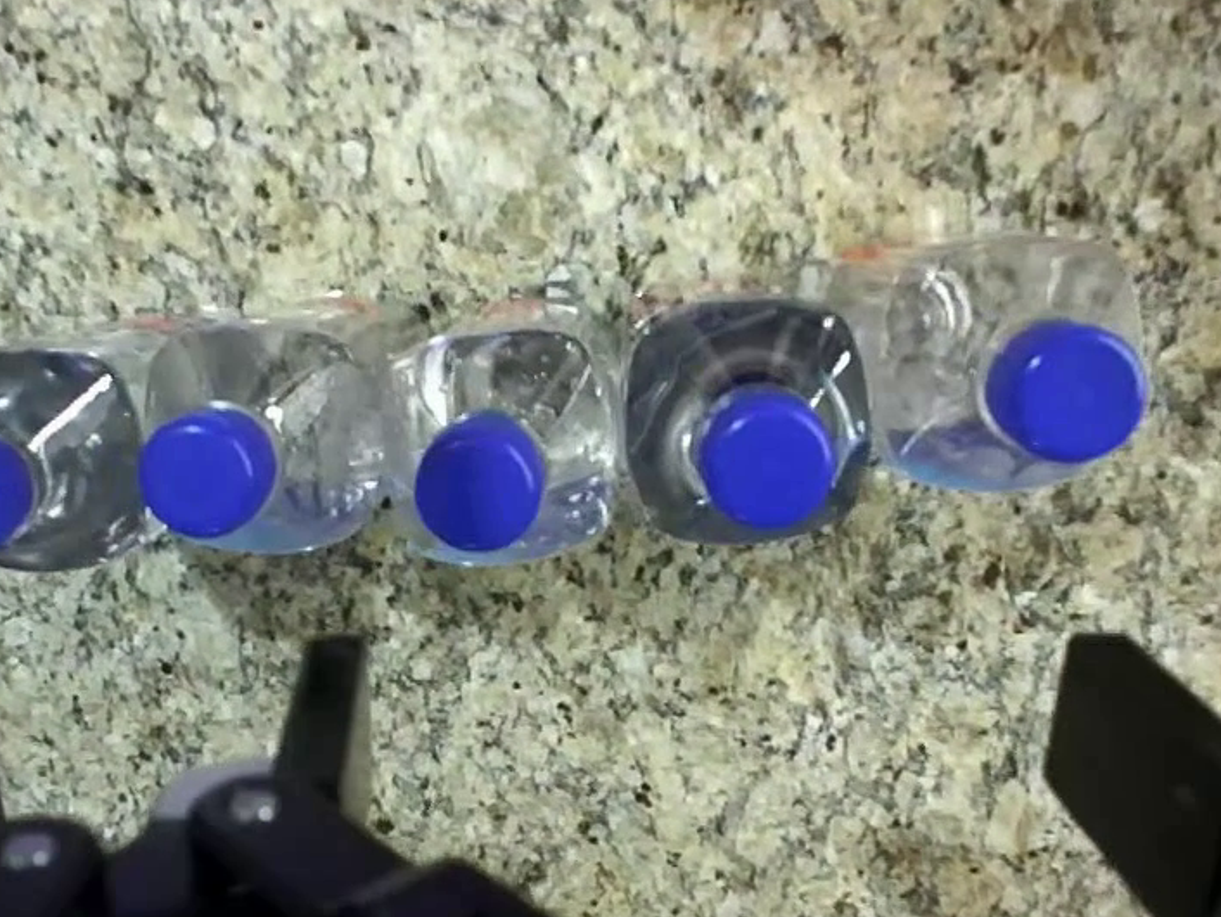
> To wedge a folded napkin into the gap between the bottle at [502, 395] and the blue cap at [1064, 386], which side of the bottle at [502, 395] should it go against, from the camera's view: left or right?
right
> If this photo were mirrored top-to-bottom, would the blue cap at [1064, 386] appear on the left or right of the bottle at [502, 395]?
right
